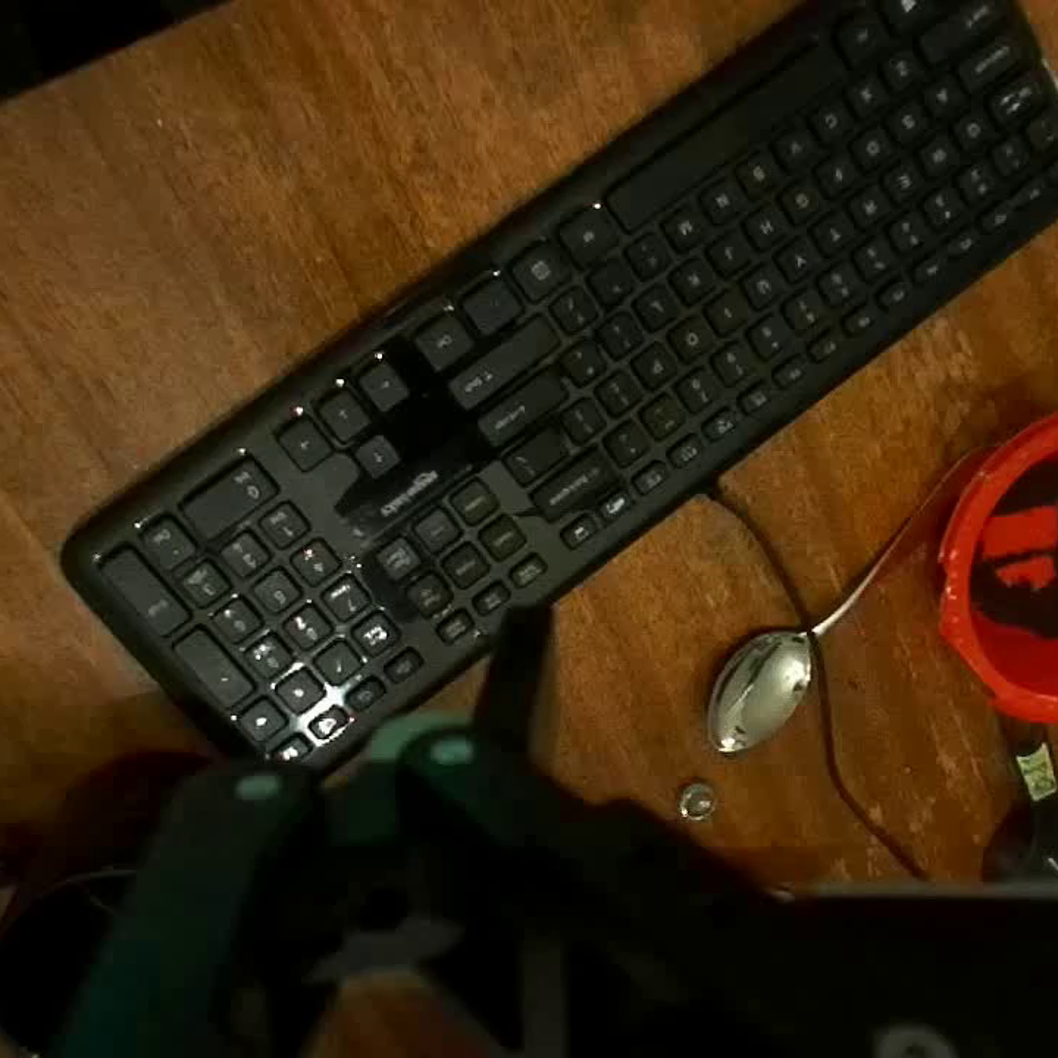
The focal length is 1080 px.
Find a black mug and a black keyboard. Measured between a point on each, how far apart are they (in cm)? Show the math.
Black mug: at (25, 964), depth ≈ 38.2 cm
Black keyboard: at (457, 460), depth ≈ 43.6 cm
Offset across the image ≈ 23.2 cm
Depth offset = 43.6 - 38.2 = 5.4 cm
Straight-line distance = √(offset across the image² + depth offset²) = √(23.2² + 5.4²) = 23.8 cm
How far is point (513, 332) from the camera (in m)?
0.43
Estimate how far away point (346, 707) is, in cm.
44.2
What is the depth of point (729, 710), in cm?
49.7
